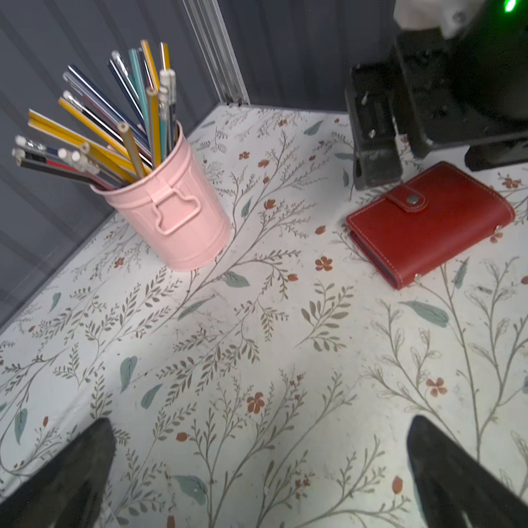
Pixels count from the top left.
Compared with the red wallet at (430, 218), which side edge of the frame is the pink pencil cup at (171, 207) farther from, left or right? right
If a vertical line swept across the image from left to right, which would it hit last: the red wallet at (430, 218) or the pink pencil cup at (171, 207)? the red wallet
